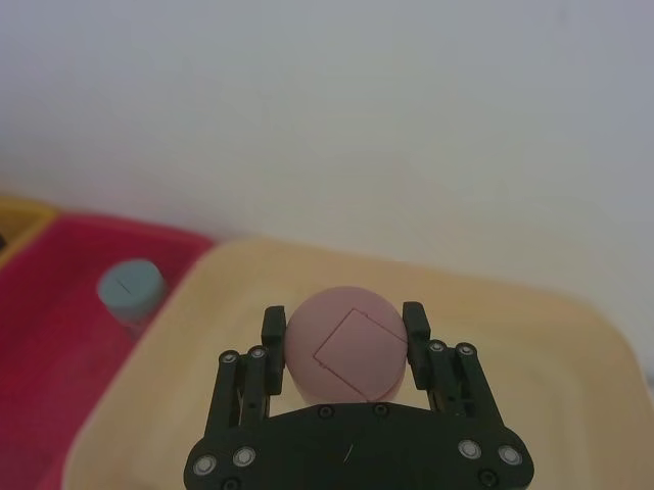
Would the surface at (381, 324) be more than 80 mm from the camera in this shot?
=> Yes.
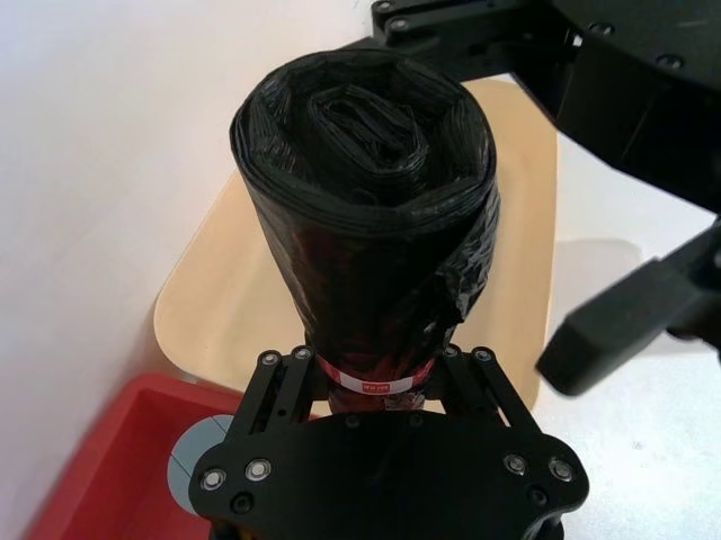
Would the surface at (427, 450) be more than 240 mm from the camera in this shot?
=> No.
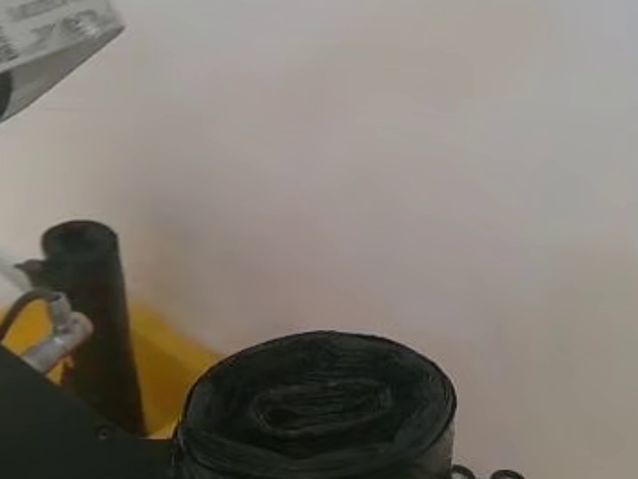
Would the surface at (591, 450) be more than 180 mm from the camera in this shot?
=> Yes.
